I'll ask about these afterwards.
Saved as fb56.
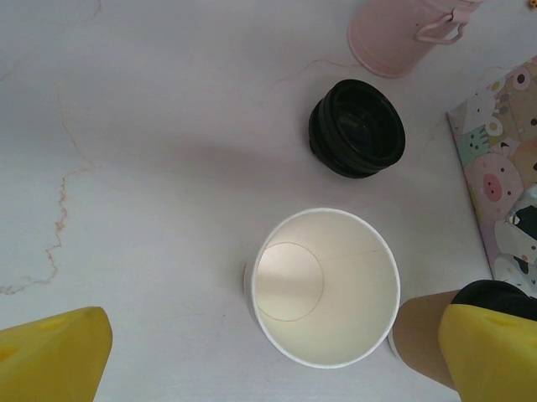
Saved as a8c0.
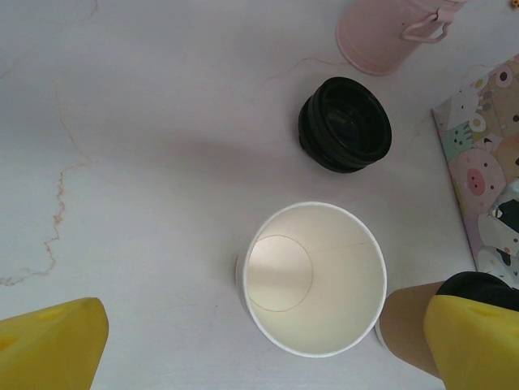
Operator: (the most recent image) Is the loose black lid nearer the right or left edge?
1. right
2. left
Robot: 1. right
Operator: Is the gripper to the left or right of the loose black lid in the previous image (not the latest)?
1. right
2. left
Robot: 2. left
